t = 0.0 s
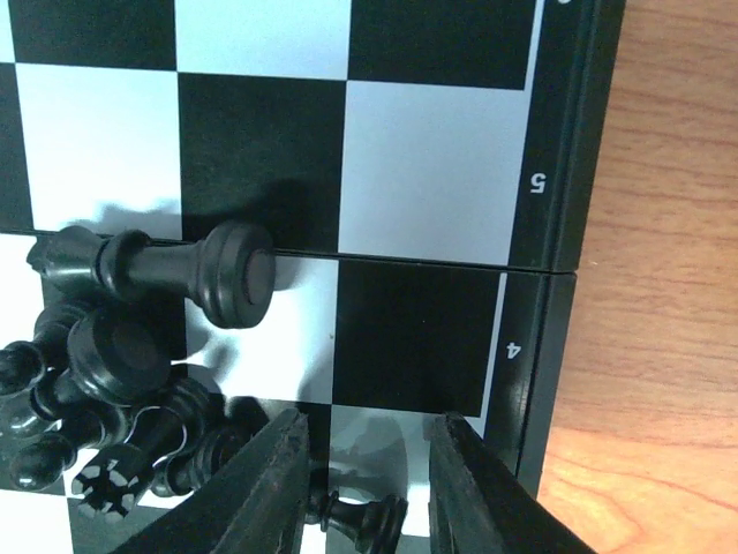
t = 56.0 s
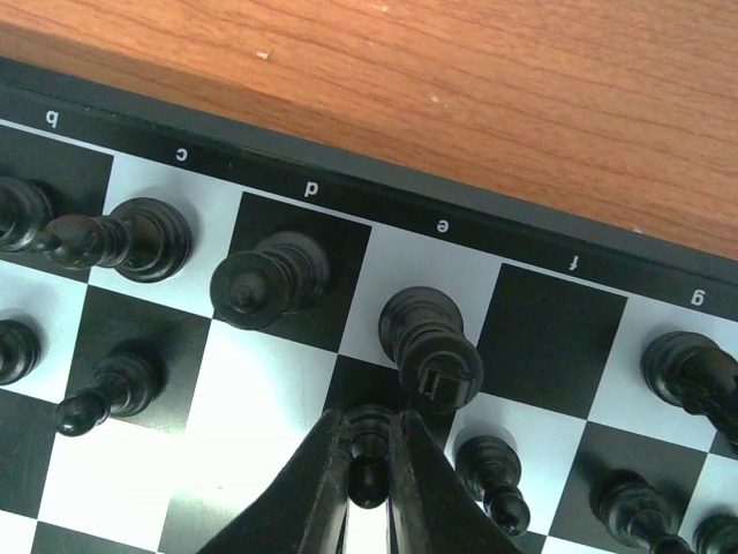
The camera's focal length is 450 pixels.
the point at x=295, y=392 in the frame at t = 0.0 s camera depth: 9.6 cm
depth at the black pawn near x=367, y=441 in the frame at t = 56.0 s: 9.8 cm
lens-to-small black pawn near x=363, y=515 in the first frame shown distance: 9.6 cm
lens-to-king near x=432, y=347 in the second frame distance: 6.9 cm
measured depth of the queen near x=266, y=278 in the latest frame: 6.9 cm
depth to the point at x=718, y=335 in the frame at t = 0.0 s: 10.2 cm
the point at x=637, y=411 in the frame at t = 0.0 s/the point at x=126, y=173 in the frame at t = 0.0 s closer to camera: the point at x=126, y=173 in the frame at t = 0.0 s
